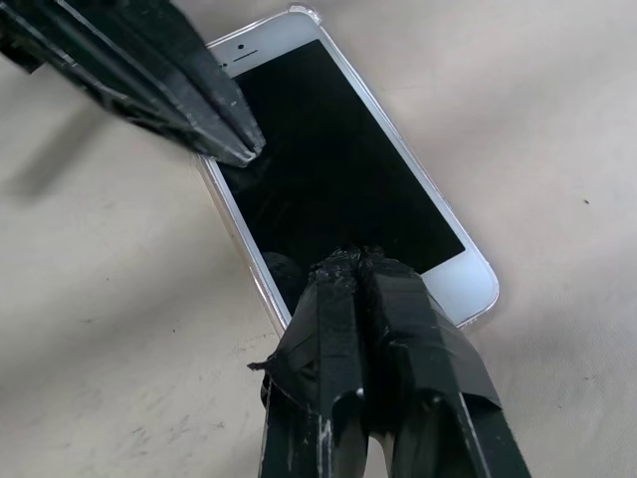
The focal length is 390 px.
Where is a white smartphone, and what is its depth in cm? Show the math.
Position in the image: (336, 179)
Opposite edges: (240, 250), (403, 140)
Size in the image = √((403 − 240)² + (250 − 140)²) = 197 px
True size ≈ 6.0 cm
Depth = focal length × true size ÷ size in the image = 390 × 6.0 ÷ 197 = 11.9 cm
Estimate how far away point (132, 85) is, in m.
0.091
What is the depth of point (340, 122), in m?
0.124
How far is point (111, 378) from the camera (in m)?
0.115
